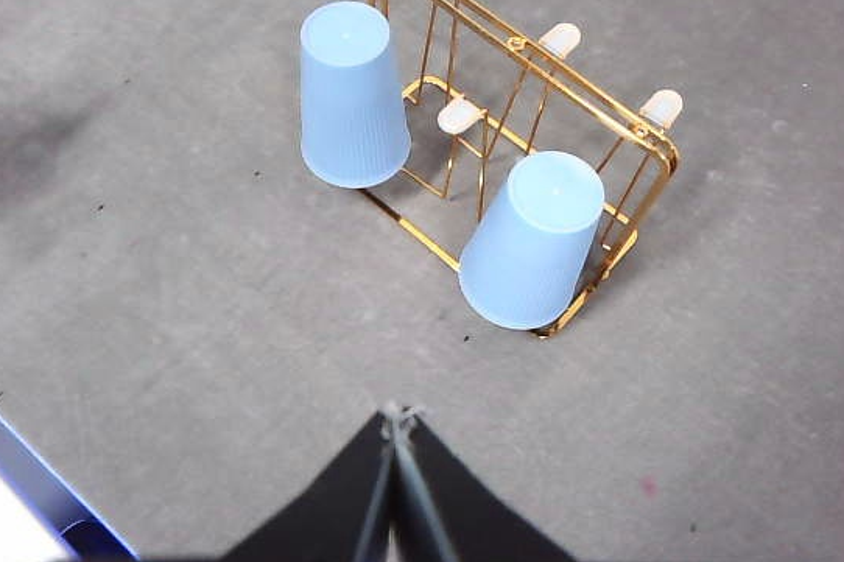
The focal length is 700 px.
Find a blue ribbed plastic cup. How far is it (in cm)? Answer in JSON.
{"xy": [525, 251], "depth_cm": 40.9}
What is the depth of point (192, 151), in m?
0.572
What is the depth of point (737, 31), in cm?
64.9
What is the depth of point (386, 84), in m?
0.436
